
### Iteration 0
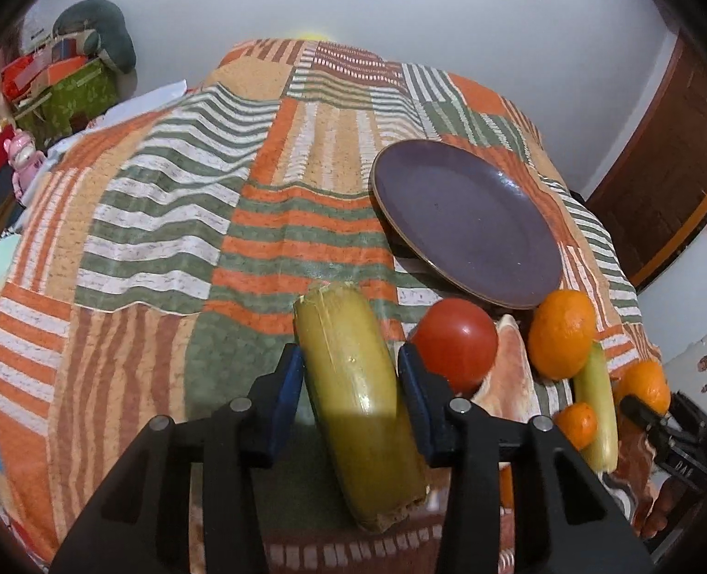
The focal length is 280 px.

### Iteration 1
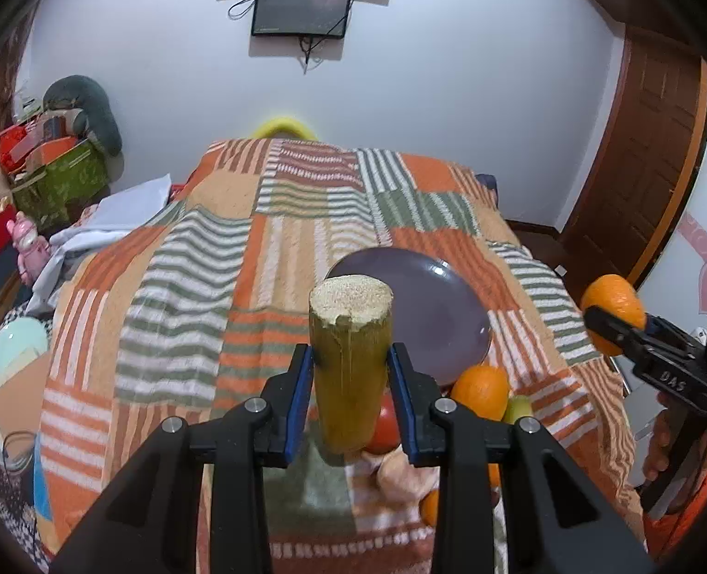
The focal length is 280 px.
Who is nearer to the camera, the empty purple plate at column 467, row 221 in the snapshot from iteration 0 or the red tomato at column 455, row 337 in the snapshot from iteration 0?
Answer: the red tomato
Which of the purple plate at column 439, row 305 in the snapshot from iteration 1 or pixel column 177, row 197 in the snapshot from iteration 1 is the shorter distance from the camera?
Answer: the purple plate at column 439, row 305 in the snapshot from iteration 1
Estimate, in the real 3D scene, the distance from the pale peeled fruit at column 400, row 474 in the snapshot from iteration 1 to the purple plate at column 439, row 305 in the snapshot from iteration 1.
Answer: about 21.1 cm
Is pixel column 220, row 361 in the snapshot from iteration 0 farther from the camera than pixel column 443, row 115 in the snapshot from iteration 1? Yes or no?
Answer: no
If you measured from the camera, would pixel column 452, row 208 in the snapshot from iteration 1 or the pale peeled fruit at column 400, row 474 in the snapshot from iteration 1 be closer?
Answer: the pale peeled fruit at column 400, row 474 in the snapshot from iteration 1
